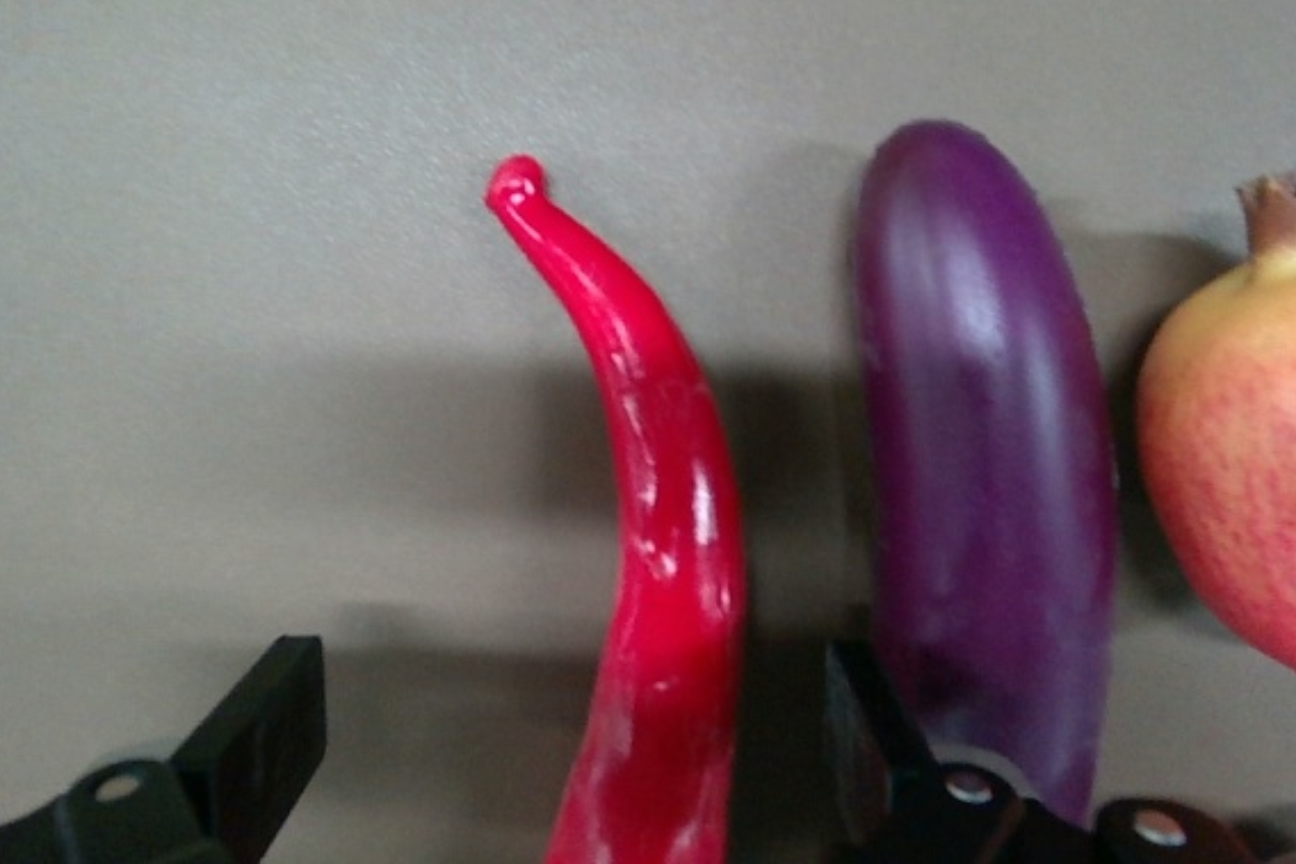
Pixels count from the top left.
Input: If a laser pointer's dot moved from the pomegranate to the eggplant on a screen displaying this picture, would it travel left or right?
1. right
2. left
Output: 2.
Input: To get the eggplant more centred, should the arm rotate the camera a bit right?
1. yes
2. no
Output: 1.
Input: Which side edge, left or right, would the pomegranate leave the frame through if it took the shortest horizontal path out?
1. right
2. left
Output: 1.
